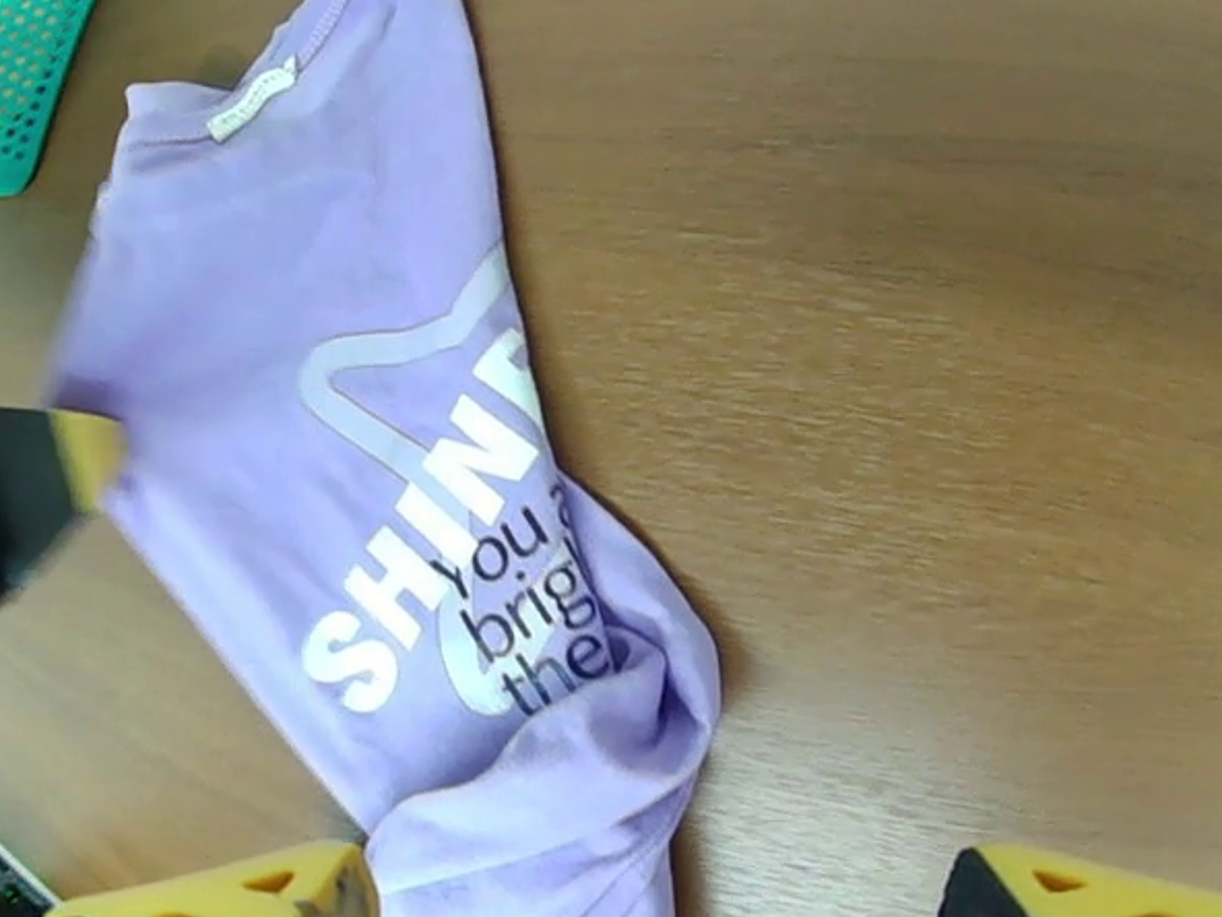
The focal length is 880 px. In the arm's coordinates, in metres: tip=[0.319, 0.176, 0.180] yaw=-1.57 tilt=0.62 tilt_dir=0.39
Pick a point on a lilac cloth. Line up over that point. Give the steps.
Lilac cloth: pixel (296, 321)
Going straight down, the gripper lands at: (847, 651)
Error right in the picture ≈ -0.200 m
Error up in the picture ≈ 0.114 m
Picture right, in the arm's axes = (cos(yaw), sin(yaw)) = (cos(-1.57), sin(-1.57)) = (0.001, -1.000)
Picture up, in the arm's axes = (-sin(yaw), cos(yaw)) = (1.000, 0.001)
Move = error right × picture right + error up × picture up = -0.200 × (0.001, -1.000) + 0.114 × (1.000, 0.001) = (0.114, 0.200) m
Target = tip + move = (0.319, 0.176) + (0.114, 0.200) = (0.433, 0.376) m
Distance to move = √(0.114² + 0.200²) = 0.230 m
Already lined up (within 0.02 m)? 0.230 ≥ 0.02, so no
